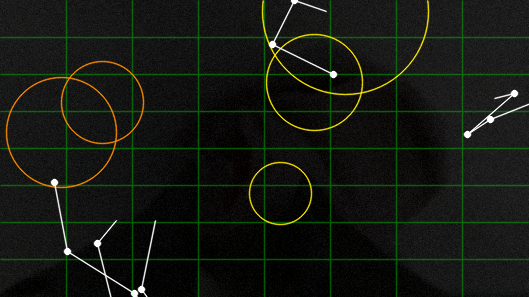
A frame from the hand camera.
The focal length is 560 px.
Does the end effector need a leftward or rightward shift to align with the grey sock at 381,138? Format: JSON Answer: {"value": "right"}
